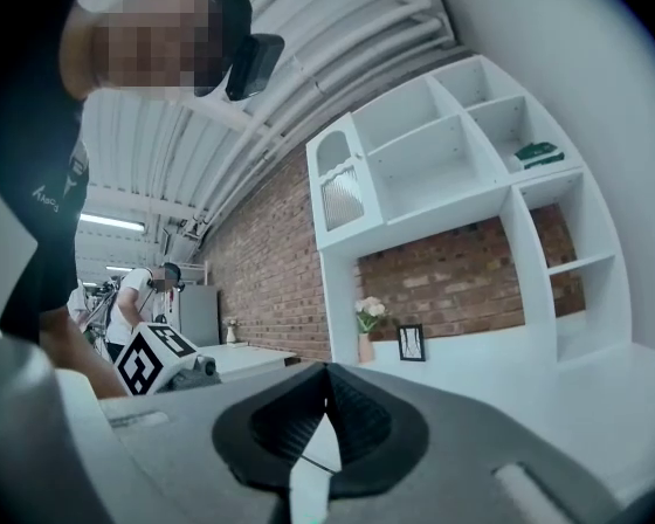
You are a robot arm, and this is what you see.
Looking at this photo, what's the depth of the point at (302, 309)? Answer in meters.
1.262 m.

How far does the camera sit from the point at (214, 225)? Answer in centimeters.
280.7 cm.

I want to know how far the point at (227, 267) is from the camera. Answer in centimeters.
226.7 cm.

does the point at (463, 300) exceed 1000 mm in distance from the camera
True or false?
False.

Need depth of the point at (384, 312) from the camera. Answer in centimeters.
75.6 cm.

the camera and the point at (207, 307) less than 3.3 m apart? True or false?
True.

